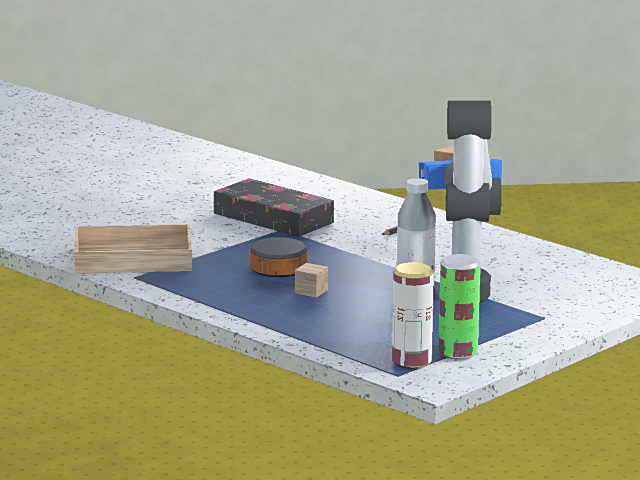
Q1. Between the box at (274,207) and the spot at (126,336), how far is it? Reply in plain English.
A1. roughly 1.93 m

Q2. Along the viewing direction, how far away is the can at (459,306)? Reply in plain English.
A2. Depth: 3.39 m.

Q3. Check which of the spot at (489,210) and the spot at (164,337) is farther from the camera. Reply in plain English.
A3. The spot at (164,337) is further.

Q4. the camera and the tray at (133,248) more than 7 m apart?
A4. No

Q5. Length of the straight line joining the tray at (133,248) and the can at (459,306)? Reply in plain English.
A5. Roughly 0.64 m.

